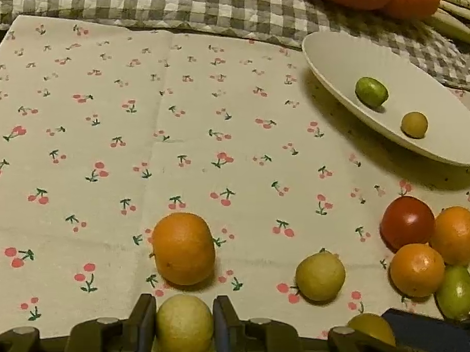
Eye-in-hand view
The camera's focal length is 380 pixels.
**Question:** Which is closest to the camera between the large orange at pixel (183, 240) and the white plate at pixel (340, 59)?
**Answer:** the large orange

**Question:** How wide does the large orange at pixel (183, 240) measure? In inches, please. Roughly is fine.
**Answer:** 1 inch

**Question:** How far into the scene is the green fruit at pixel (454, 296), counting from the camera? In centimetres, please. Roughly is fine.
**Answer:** 19 centimetres

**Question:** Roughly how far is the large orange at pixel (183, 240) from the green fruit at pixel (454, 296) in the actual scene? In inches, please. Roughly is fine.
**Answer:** 7 inches

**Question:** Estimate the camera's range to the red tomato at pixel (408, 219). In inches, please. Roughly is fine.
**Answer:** 8 inches

